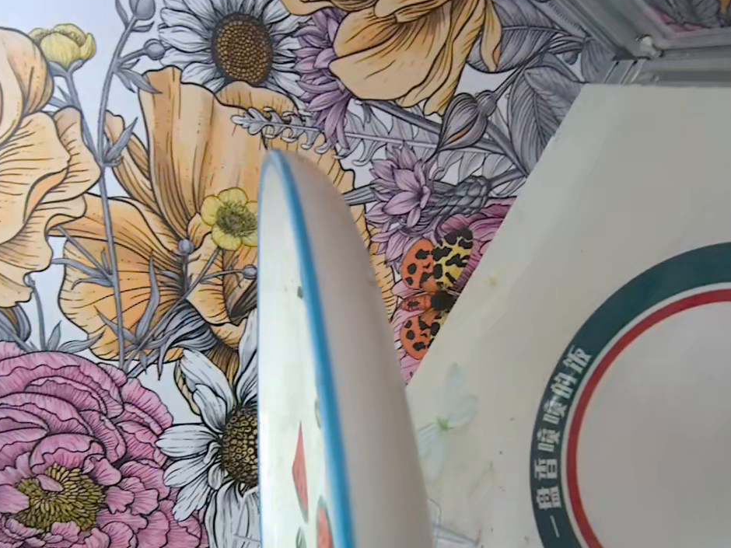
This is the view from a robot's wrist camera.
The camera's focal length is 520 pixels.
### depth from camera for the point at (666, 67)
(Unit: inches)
Maybe 18 inches.

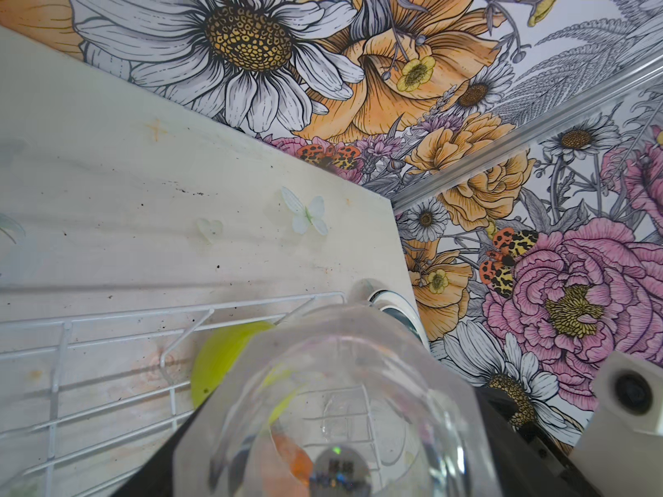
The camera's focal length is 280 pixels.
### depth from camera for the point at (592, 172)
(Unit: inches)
Maybe 21 inches.

